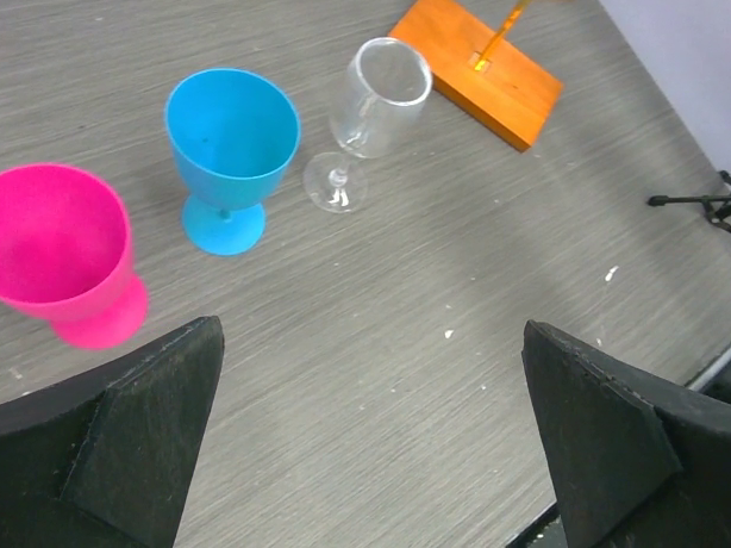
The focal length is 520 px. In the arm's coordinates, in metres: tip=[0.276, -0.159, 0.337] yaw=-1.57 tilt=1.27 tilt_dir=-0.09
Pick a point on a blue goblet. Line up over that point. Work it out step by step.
Blue goblet: pixel (230, 143)
Spot straight below the gripper: (260, 422)
Gap right in the image ≈ -0.050 m
Gap up in the image ≈ 0.202 m
Image right, in the arm's axes = (cos(yaw), sin(yaw)) = (cos(-1.57), sin(-1.57)) = (0.001, -1.000)
Image up, in the arm's axes = (-sin(yaw), cos(yaw)) = (1.000, 0.001)
Move = gap right × image right + gap up × image up = -0.050 × (0.001, -1.000) + 0.202 × (1.000, 0.001) = (0.202, 0.050) m
New position = tip + move = (0.276, -0.159) + (0.202, 0.050) = (0.478, -0.109) m
Length of the move = √(0.202² + 0.050²) = 0.208 m
Already lined up (within 0.02 m)? 0.208 ≥ 0.02, so no
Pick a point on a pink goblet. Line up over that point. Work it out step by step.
Pink goblet: pixel (48, 244)
Spot straight below the gripper: (260, 422)
Gap right in the image ≈ -0.160 m
Gap up in the image ≈ 0.104 m
Image right, in the arm's axes = (cos(yaw), sin(yaw)) = (cos(-1.57), sin(-1.57)) = (0.001, -1.000)
Image up, in the arm's axes = (-sin(yaw), cos(yaw)) = (1.000, 0.001)
Move = gap right × image right + gap up × image up = -0.160 × (0.001, -1.000) + 0.104 × (1.000, 0.001) = (0.104, 0.160) m
New position = tip + move = (0.276, -0.159) + (0.104, 0.160) = (0.380, 0.001) m
Length of the move = √(0.104² + 0.160²) = 0.191 m
Already lined up (within 0.02 m)? 0.191 ≥ 0.02, so no
